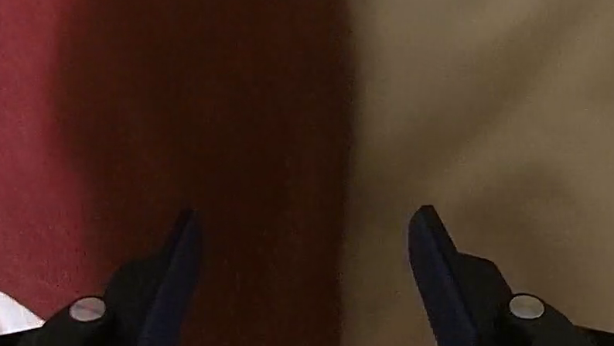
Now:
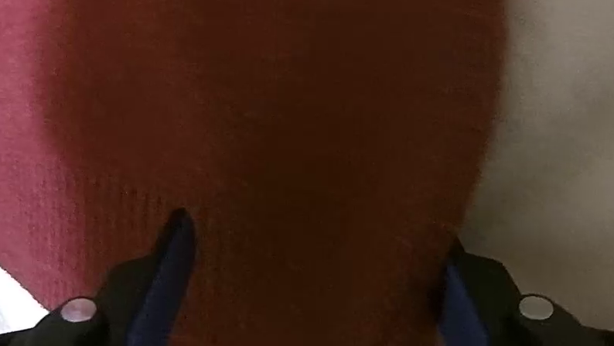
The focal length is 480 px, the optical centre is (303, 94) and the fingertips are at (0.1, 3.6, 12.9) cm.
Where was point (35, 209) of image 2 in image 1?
[32, 236]
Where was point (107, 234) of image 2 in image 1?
[95, 250]
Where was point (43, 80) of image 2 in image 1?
[35, 127]
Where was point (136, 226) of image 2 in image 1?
[125, 236]
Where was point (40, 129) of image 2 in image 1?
[34, 167]
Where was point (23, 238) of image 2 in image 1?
[21, 262]
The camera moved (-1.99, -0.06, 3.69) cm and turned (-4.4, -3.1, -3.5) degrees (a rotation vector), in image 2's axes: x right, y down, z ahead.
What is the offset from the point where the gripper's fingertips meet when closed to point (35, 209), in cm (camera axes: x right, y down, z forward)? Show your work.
In image 1: (32, 236)
Lens distortion: too large to triangulate
Depth by eye ≈ 19.4 cm
Right of the camera ≈ -12.5 cm
Down from the camera ≈ 5.4 cm
From the fingertips = (right, down, depth) - fingertips = (-12.5, 5.4, 19.4) - (0.1, 3.6, 12.9) = (-12.6, 1.8, 6.5) cm
Between the fingers? no
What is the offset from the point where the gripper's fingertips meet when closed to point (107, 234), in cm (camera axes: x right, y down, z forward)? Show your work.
In image 1: (95, 250)
Lens distortion: too large to triangulate
Depth by eye ≈ 16.5 cm
Right of the camera ≈ -7.5 cm
Down from the camera ≈ 5.3 cm
From the fingertips = (right, down, depth) - fingertips = (-7.5, 5.3, 16.5) - (0.1, 3.6, 12.9) = (-7.6, 1.7, 3.6) cm
Between the fingers? no
